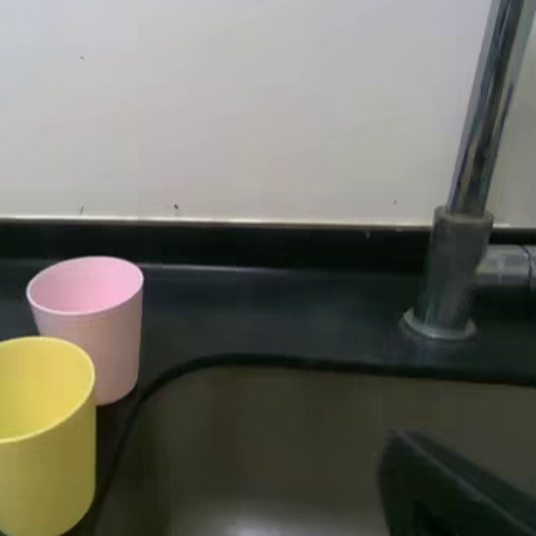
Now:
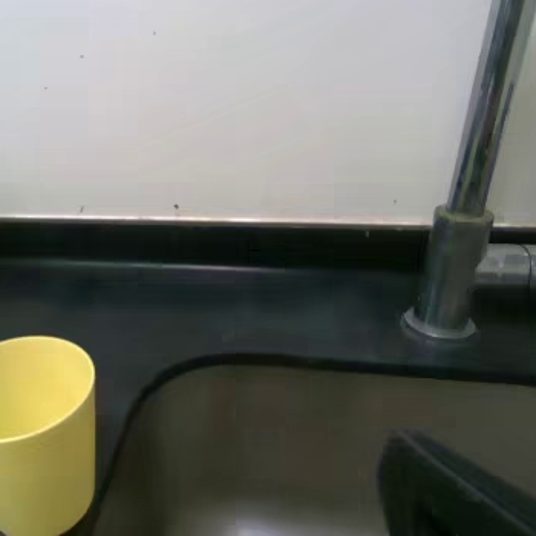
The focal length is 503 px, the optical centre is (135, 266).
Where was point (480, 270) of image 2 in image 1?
[479, 271]
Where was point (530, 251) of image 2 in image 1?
[530, 252]
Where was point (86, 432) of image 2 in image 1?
[87, 433]
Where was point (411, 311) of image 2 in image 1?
[410, 312]
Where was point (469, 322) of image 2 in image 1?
[469, 322]
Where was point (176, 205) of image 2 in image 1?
[176, 206]
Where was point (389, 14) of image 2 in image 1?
[389, 16]
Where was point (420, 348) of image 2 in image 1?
[420, 349]
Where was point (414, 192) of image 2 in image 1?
[414, 192]
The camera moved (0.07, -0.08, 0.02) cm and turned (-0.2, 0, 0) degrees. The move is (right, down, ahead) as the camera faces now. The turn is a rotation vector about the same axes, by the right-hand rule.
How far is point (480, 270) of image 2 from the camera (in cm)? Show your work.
Same point in image 1: (479, 271)
Lens distortion: small
Without the rotation = (479, 271) rotated by (0.2, 0, 0) degrees = (479, 269)
Disparity in x = 479 − 480 = -1 px, too small to triangulate
Estimated depth ≈ 35.4 cm
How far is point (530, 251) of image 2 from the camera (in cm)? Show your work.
Same point in image 1: (530, 252)
Lens distortion: small
Without the rotation = (530, 252) rotated by (0.2, 0, 0) degrees = (530, 250)
Disparity in y = 250 − 251 = -1 px, too small to triangulate
Estimated depth ≈ 34.8 cm
